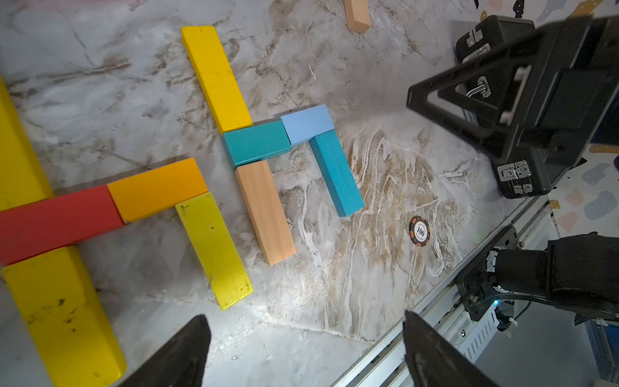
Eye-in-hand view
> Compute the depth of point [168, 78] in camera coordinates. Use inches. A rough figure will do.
8
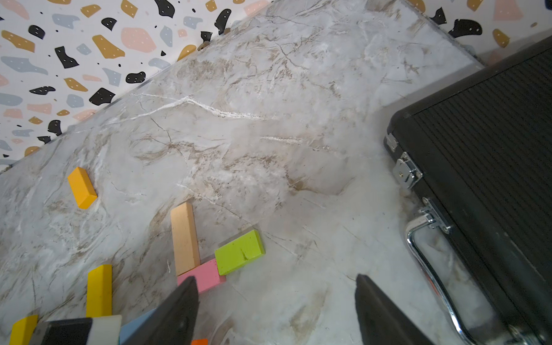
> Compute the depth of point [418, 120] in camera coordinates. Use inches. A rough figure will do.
8
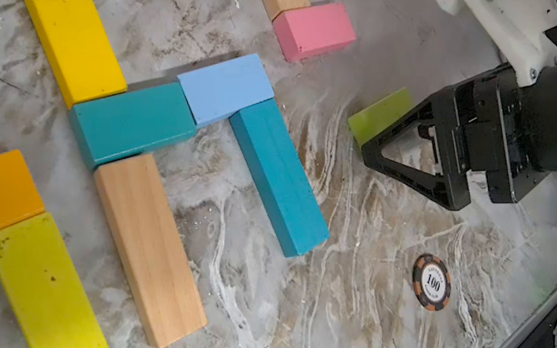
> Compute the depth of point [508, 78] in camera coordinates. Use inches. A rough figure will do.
10
